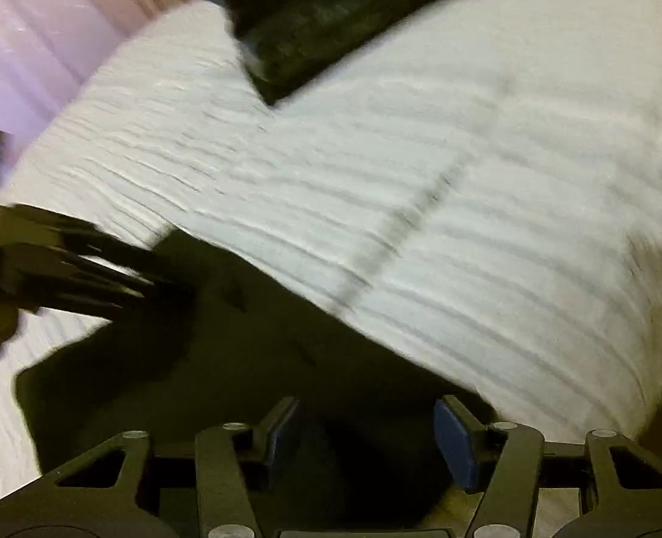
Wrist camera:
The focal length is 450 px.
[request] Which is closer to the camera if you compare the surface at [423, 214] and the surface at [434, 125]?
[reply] the surface at [423, 214]
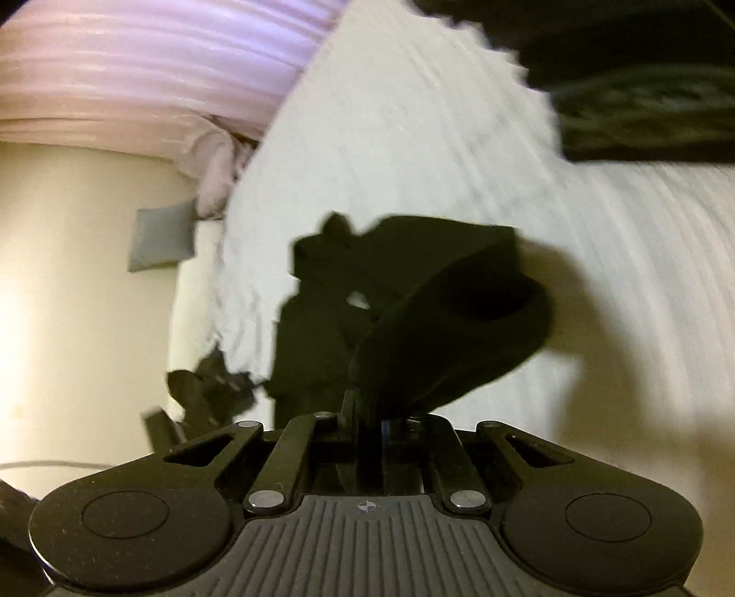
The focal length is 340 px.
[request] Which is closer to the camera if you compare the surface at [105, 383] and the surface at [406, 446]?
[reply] the surface at [406, 446]
